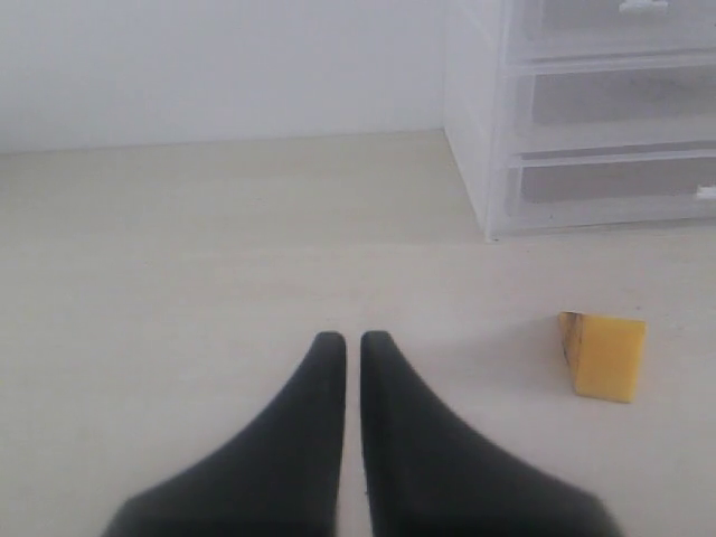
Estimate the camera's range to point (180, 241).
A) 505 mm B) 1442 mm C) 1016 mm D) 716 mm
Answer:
A
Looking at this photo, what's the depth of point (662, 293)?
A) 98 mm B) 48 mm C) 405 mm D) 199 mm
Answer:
C
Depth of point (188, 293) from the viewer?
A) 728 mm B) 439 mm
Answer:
B
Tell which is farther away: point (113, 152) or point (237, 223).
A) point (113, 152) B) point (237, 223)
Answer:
A
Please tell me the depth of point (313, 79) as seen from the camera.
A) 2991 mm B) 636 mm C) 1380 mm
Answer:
B
